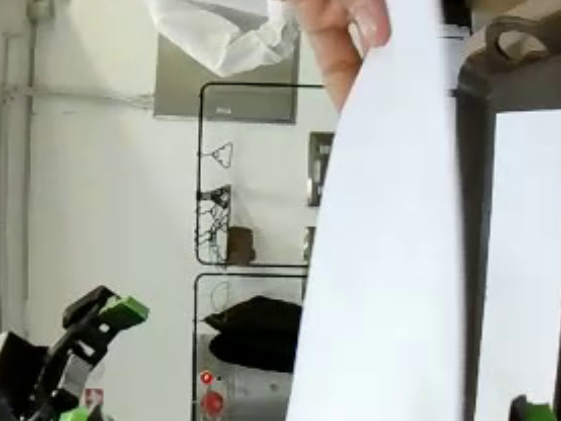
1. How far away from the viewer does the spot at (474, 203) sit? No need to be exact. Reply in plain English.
From where the picture was taken, the spot at (474, 203) is about 0.7 metres away.
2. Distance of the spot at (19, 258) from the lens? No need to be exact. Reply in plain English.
The depth of the spot at (19, 258) is 4.4 metres.
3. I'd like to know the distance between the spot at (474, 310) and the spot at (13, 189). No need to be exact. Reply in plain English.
The segment joining the spot at (474, 310) and the spot at (13, 189) has a length of 4.0 metres.
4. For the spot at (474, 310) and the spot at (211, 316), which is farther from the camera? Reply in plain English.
Comparing how far the spot at (474, 310) and the spot at (211, 316) are from the camera, the farther is the spot at (211, 316).
